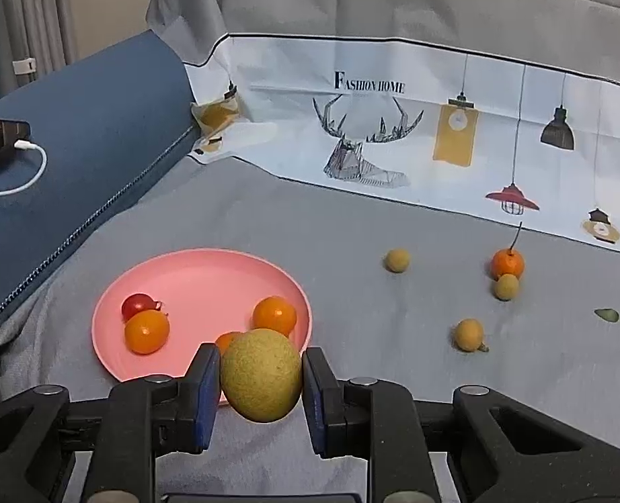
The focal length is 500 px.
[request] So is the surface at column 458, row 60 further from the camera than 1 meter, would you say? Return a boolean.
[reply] False
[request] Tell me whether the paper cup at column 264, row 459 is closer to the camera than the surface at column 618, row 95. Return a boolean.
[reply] Paper cup not found.
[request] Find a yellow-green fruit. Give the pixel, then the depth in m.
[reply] column 259, row 373, 0.126 meters
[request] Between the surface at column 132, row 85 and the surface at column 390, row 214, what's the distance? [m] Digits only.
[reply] 0.384
